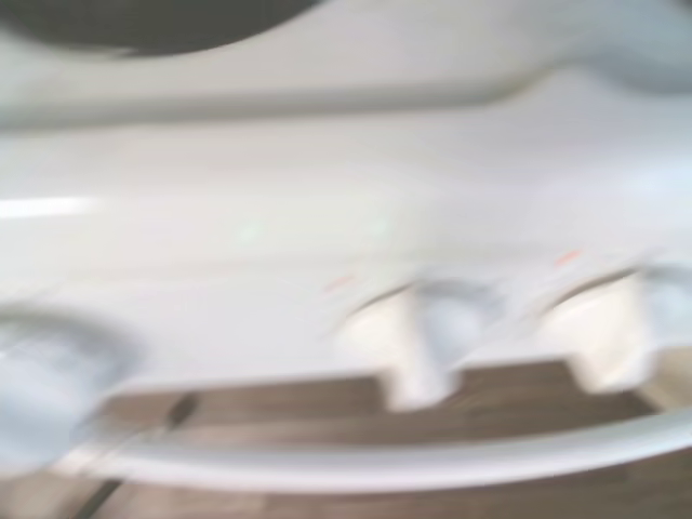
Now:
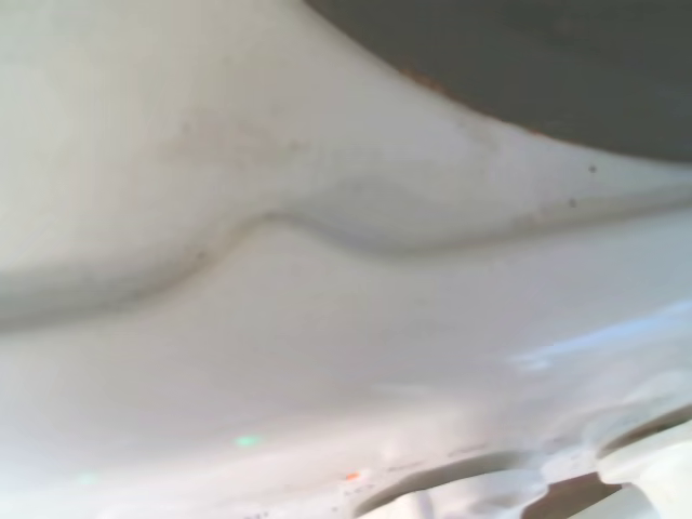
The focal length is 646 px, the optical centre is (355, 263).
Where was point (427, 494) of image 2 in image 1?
[573, 301]
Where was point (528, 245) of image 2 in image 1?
[673, 106]
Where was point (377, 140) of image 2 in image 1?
[572, 32]
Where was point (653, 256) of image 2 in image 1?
out of view
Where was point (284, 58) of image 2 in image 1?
out of view
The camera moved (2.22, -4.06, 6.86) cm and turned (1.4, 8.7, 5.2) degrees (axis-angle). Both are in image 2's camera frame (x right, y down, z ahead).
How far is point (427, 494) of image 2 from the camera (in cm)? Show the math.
In image 1: (573, 301)
Lens distortion: small
With the camera's turn undone = (573, 301) rotated by (-1.4, -8.7, -5.2) degrees = (472, 300)
Disparity in y = 300 - 494 = -194 px
Pixels from centre = 300 - 263 = 37 px
Depth = (focal length × move down - pixels from centre × move ahead) / disparity = (646 × (-4.06) - 37 × 6.86) / (-194) = (-2622.76 - 253.82) / (-194) = -2876.58 / (-194) = 14.8 cm
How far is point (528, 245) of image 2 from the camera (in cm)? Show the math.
In image 1: (673, 106)
Lens distortion: small
With the camera's turn undone = (673, 106) rotated by (-1.4, -8.7, -5.2) degrees = (544, 109)
Disparity in y = 109 - 245 = -136 px
Pixels from centre = 109 - 263 = -154 px
Depth = (focal length × move down - pixels from centre × move ahead) / disparity = (646 × (-4.06) - (-154) × 6.86) / (-136) = (-2622.76 - (-1056.44)) / (-136) = -1566.32 / (-136) = 11.5 cm
